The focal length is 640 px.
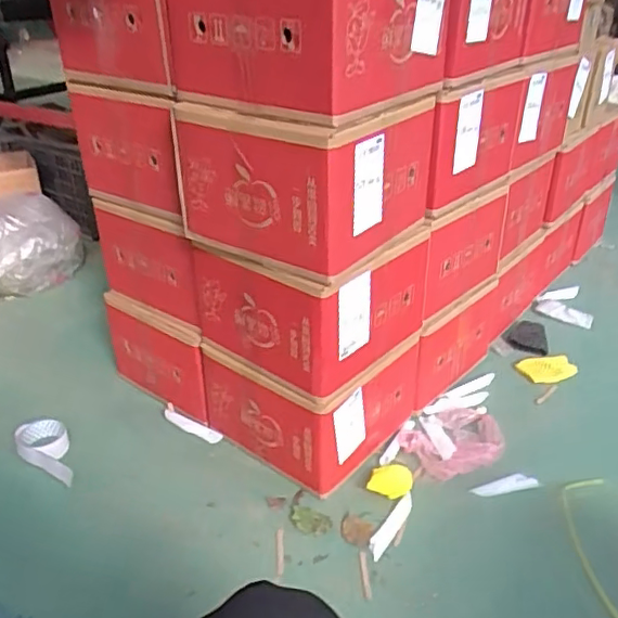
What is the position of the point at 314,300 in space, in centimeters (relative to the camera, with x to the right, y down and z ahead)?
(0.9, -1.2, 93.1)

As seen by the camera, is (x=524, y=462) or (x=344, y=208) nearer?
(x=344, y=208)

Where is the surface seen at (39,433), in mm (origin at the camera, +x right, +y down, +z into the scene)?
(-525, 242, 1241)

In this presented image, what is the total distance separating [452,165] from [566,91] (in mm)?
421

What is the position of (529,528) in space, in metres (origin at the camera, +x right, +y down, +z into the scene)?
(0.362, 0.360, 1.046)

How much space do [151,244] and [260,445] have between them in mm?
420

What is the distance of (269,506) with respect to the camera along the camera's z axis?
3.597 feet

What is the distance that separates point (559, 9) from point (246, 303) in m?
0.749

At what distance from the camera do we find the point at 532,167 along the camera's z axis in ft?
4.450

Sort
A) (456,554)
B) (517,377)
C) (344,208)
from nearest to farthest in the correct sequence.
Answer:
(344,208), (456,554), (517,377)

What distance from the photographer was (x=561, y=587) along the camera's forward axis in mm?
950

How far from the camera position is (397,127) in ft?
2.931

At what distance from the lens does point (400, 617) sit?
3.005ft

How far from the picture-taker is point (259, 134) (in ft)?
2.847

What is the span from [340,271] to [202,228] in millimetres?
272

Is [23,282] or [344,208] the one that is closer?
[344,208]

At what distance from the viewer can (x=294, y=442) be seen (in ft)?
3.619

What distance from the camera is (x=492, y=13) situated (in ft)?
3.031

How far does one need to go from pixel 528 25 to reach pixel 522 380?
2.390ft

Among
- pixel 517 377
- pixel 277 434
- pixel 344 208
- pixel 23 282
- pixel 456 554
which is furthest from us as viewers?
pixel 23 282

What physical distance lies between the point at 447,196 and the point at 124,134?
0.573m

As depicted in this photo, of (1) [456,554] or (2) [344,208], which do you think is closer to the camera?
(2) [344,208]

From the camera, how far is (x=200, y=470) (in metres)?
1.200
